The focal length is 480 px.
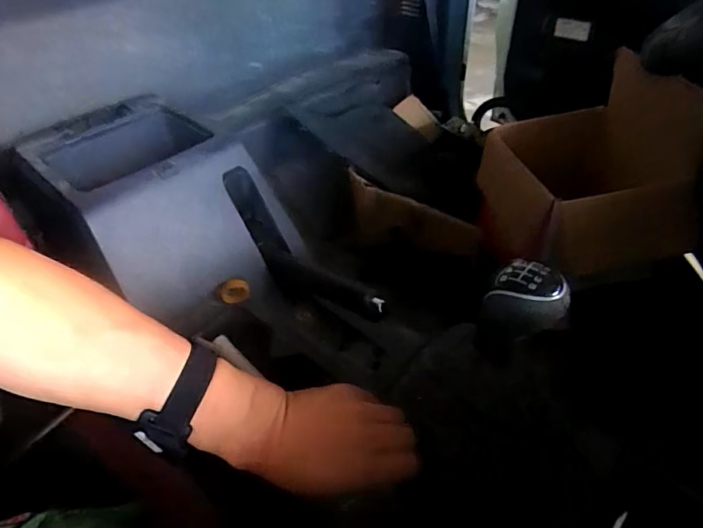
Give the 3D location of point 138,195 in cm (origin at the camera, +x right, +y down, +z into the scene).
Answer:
(-23.3, -7.5, 51.9)

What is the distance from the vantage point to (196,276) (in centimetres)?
56.5

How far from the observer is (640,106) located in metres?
0.77

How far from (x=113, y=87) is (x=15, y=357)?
1.946 ft

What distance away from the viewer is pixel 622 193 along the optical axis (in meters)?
0.64

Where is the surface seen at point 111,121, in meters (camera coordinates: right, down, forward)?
(-0.319, -0.189, 0.632)

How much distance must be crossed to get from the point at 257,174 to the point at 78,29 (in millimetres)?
359

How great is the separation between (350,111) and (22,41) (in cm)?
55.2

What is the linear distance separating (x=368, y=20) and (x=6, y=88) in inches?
27.87

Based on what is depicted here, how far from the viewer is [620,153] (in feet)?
2.78

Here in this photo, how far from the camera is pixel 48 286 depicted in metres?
0.29

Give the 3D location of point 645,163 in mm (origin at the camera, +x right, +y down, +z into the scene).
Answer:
(515, -175, 834)

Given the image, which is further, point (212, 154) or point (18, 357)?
point (212, 154)

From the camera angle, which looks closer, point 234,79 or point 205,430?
point 205,430

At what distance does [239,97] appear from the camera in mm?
885

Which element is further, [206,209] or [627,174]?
[627,174]

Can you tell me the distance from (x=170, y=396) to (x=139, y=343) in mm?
42

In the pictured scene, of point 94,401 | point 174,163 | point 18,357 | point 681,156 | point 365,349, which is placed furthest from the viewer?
point 681,156

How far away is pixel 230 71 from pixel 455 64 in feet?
1.63

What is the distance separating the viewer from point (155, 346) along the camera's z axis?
0.32 meters

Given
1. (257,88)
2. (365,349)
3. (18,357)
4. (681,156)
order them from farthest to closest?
(257,88)
(681,156)
(365,349)
(18,357)

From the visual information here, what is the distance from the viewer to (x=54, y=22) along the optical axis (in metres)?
0.66

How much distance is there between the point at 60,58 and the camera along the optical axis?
0.68 metres
